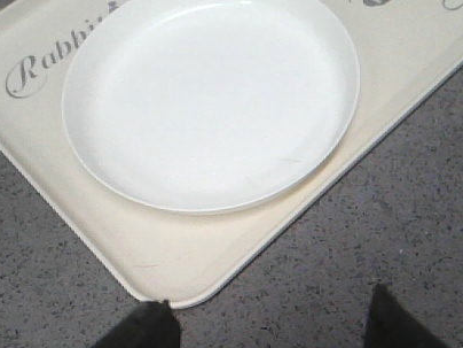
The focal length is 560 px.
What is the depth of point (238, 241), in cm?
31.6
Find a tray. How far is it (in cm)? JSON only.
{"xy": [414, 25], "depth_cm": 38.0}
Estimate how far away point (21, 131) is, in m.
0.37
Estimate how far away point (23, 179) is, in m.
0.35
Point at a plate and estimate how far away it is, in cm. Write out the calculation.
Pixel: (210, 94)
Edges: (63, 93), (358, 93)
Size in pixels = 358 - 63 = 295 px
True size ≈ 18.3 cm
Depth = focal length · true size / size in pixels = 560 · 18.3 / 295 = 34.7 cm
